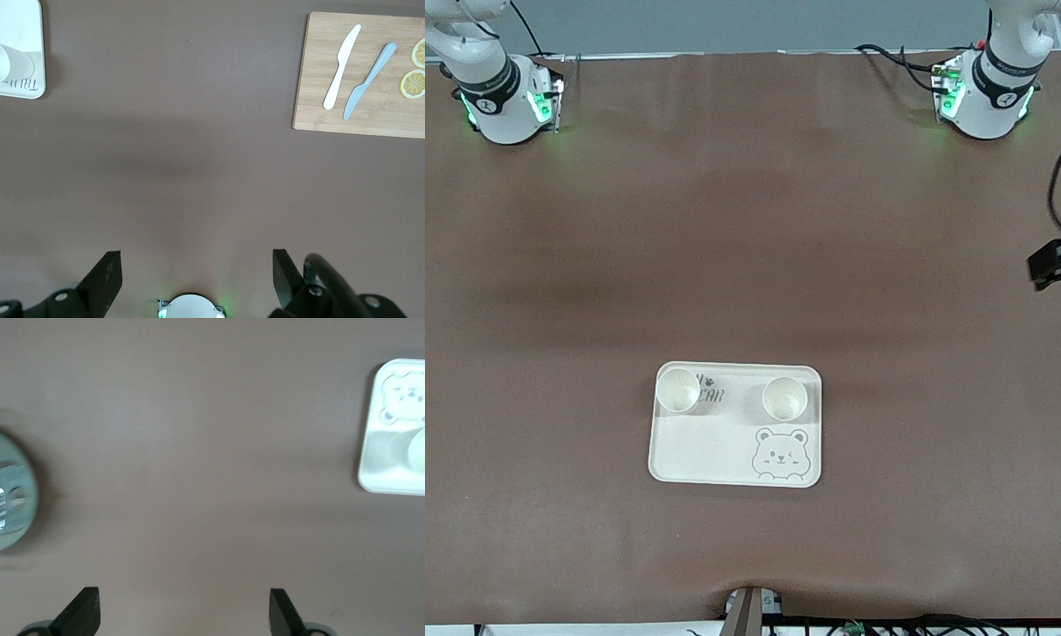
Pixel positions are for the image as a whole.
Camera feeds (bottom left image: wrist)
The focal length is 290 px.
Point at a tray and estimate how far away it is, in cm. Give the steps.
Pixel: (397, 454)
Edges: (397, 359), (397, 493)
Apparent size = 493 − 359 = 134 px
True size ≈ 22.6 cm
Distance from the camera = focal length × true size ÷ apparent size = 290 × 22.6 ÷ 134 = 48.9 cm
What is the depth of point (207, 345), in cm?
48.7
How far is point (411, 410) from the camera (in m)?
0.48
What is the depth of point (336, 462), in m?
0.51
